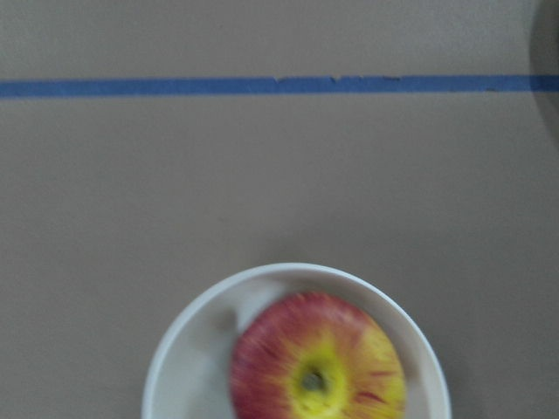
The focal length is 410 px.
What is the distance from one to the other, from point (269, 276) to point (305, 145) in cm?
7.4

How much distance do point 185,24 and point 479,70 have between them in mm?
165

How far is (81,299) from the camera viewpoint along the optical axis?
0.664 ft

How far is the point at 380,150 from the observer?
0.717ft

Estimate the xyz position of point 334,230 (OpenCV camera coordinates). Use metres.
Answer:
(0.029, 0.009, 0.212)

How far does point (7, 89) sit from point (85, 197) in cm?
7.2

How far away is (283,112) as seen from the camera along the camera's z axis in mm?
218

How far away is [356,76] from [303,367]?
0.152 m

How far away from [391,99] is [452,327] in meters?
0.125

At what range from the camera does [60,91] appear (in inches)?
8.42

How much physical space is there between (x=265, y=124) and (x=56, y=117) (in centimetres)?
11.0

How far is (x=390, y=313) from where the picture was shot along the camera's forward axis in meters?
0.189

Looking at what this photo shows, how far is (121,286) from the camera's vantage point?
0.204 m

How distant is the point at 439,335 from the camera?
8.21 inches

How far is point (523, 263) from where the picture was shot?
0.215m

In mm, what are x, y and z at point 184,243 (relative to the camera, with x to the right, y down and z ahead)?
(-49, 16, 208)

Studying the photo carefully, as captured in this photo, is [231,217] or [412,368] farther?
[231,217]

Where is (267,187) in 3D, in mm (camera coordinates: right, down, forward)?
(-6, -13, 213)

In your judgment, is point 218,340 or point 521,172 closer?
point 218,340

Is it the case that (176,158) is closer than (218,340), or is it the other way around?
(218,340)

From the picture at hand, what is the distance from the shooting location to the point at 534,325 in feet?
0.694
